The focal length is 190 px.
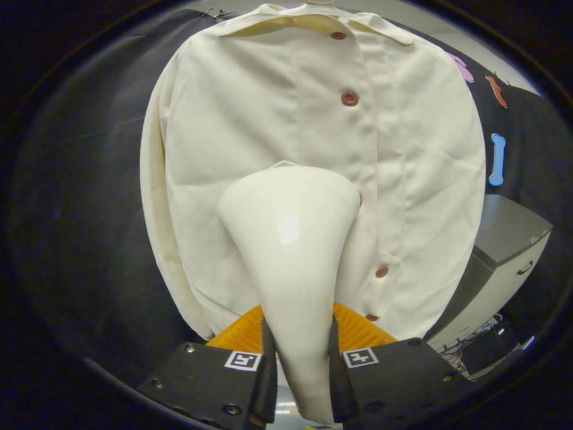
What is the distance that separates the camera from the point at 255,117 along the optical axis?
129 millimetres

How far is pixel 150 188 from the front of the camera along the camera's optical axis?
0.151m

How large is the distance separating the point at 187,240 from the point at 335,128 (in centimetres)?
17.1

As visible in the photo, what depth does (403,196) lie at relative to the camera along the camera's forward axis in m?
0.144

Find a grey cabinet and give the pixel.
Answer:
(504, 251)

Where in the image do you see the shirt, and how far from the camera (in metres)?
(250, 119), 0.130 metres

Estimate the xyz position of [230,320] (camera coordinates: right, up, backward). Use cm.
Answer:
(-7.0, -14.1, -18.7)

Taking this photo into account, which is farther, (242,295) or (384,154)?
(242,295)

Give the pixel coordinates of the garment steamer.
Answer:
[289,238]

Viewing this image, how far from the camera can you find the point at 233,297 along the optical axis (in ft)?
0.578

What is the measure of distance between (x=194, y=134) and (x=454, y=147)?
9.70 inches

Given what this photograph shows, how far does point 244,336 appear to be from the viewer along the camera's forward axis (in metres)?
0.085

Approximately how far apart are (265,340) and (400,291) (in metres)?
0.169

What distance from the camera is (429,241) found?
0.156 meters

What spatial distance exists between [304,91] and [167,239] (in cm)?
20.5

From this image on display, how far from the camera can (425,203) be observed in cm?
14.7

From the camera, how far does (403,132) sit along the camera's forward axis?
5.08 inches

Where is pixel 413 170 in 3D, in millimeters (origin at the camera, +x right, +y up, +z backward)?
(110, 46, -138)

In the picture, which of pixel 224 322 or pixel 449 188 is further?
pixel 224 322

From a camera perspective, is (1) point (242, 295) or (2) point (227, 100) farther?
(1) point (242, 295)
